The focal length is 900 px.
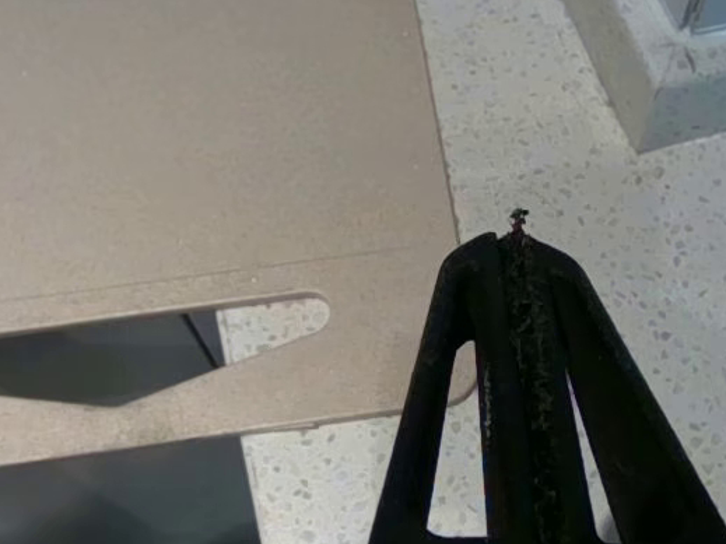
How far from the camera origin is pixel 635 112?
0.330 m

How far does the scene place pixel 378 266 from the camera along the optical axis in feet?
1.073

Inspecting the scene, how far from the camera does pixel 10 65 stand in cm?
38.2

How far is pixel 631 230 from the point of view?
0.328m

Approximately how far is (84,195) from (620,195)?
0.202 meters

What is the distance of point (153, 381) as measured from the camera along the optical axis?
0.326 m

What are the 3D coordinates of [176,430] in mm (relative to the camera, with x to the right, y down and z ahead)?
(-63, 55, 314)

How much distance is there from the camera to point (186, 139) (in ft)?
1.178

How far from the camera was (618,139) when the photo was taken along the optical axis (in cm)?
34.6

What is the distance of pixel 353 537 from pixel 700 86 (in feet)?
0.643

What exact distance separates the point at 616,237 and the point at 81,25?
0.775 feet

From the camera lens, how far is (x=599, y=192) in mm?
337

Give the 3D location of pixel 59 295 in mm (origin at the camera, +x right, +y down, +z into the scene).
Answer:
(-108, 9, 333)

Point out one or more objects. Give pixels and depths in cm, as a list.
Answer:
- cutting board (112, 84): 37.3 cm

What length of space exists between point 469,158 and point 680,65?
8.4 cm
